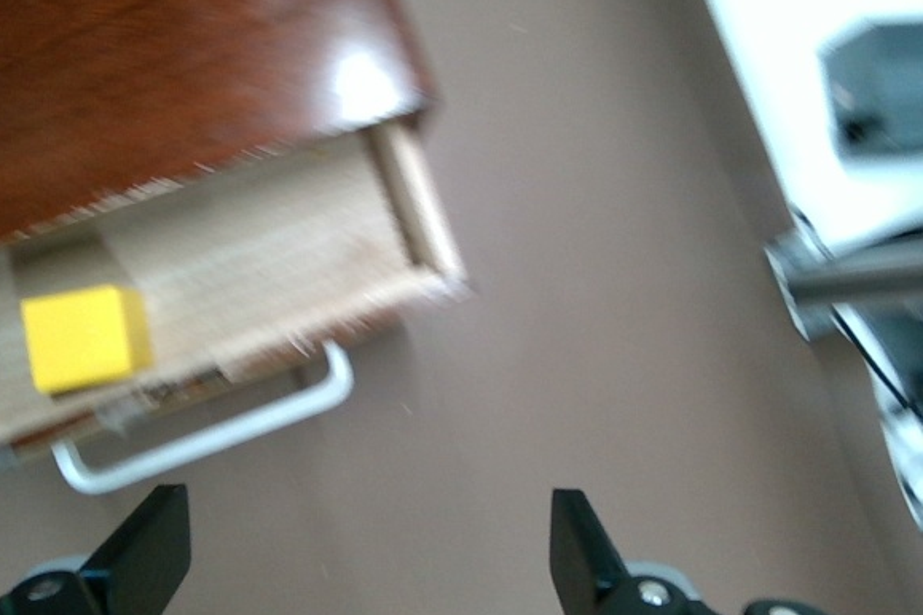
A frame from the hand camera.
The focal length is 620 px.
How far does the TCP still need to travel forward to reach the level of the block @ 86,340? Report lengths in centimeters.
16.4

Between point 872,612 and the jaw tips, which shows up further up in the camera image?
The jaw tips

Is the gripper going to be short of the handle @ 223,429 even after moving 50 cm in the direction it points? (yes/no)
No

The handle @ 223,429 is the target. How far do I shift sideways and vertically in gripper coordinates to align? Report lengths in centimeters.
left 14.2, then down 10.0

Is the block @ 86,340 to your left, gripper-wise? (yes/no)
Yes

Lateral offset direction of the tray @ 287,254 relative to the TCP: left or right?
left

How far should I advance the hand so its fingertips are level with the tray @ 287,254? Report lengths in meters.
0.243

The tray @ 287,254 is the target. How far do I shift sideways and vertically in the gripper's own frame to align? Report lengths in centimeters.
left 7.0, then up 4.9

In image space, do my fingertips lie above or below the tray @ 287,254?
Below

